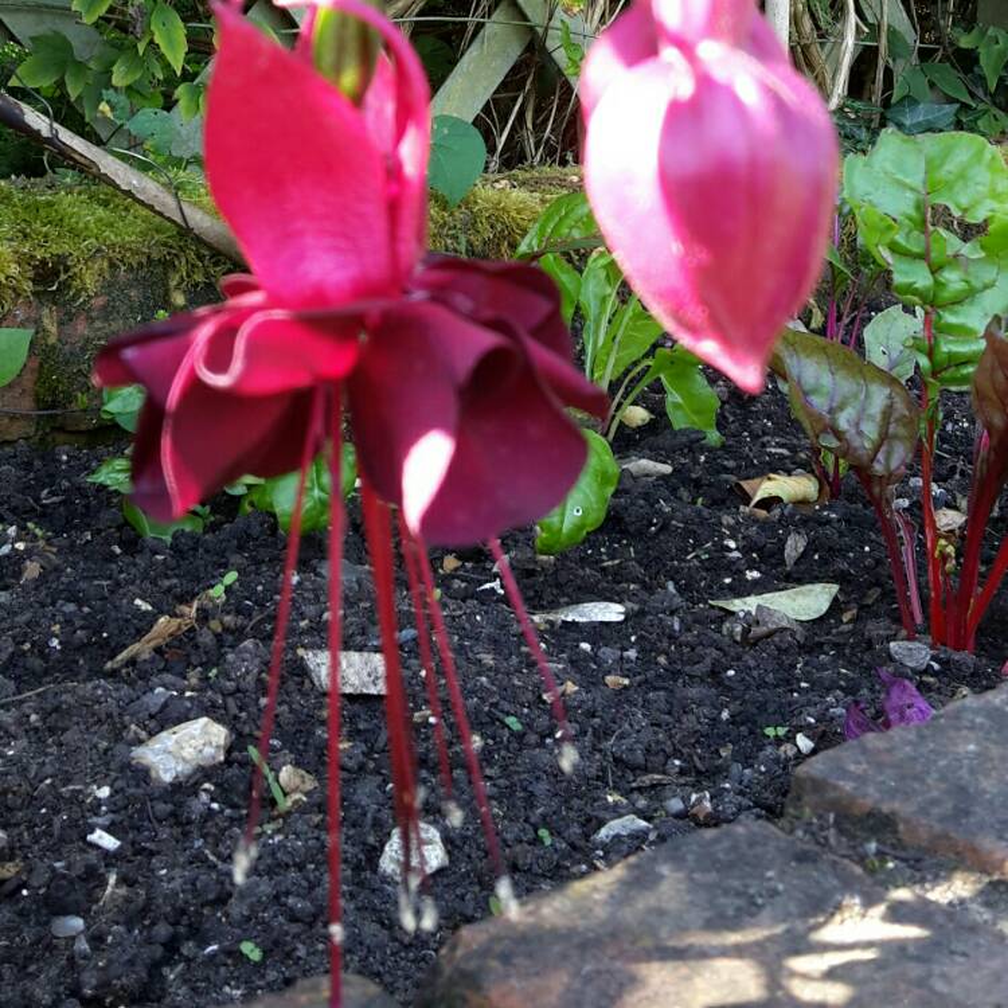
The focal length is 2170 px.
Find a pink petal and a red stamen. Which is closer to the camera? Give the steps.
Pink petal: at (714, 198), depth ≈ 17.6 cm
Red stamen: at (277, 656), depth ≈ 19.9 cm
Compare the depths: 17.6 < 19.9
Closer: pink petal
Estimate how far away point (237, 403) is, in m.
0.187
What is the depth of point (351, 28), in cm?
18.0
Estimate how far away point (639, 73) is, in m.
0.178
